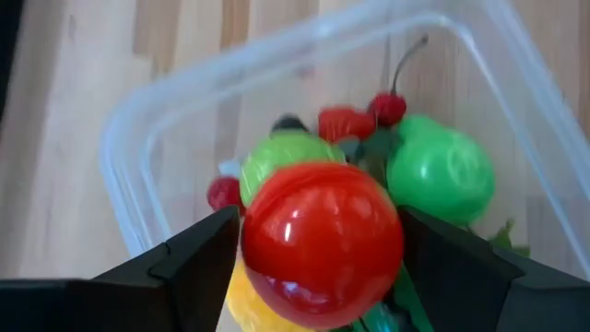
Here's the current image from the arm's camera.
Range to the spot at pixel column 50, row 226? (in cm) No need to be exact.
It's roughly 17 cm from the lens.
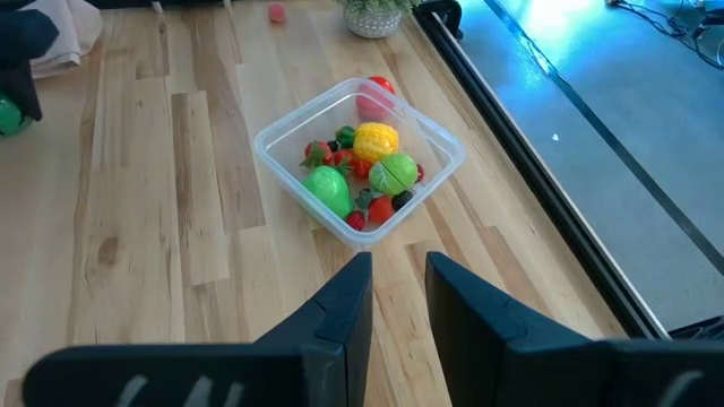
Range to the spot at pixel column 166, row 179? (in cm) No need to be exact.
It's roughly 42 cm from the lens.
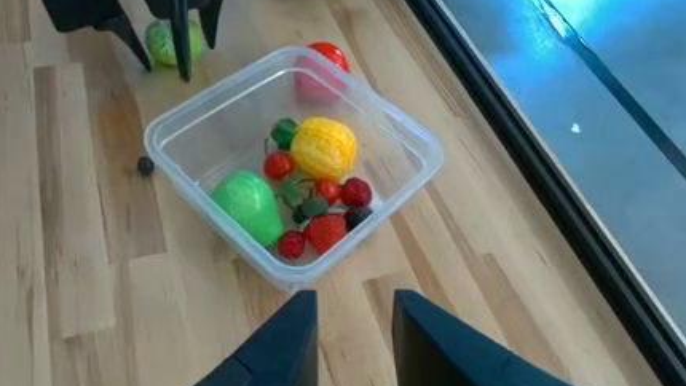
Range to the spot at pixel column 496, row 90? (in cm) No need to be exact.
It's roughly 54 cm from the lens.
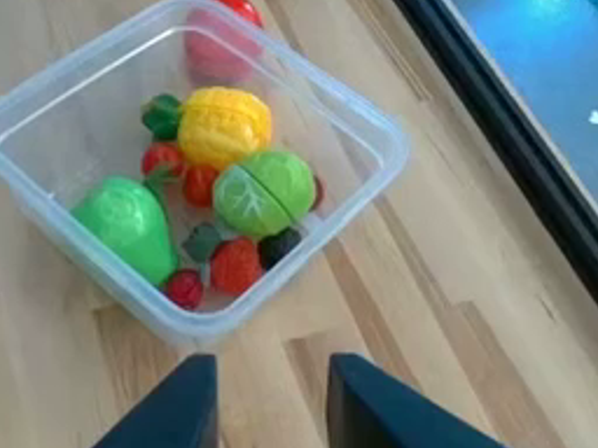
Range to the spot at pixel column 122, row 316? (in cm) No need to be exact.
It's roughly 39 cm from the lens.
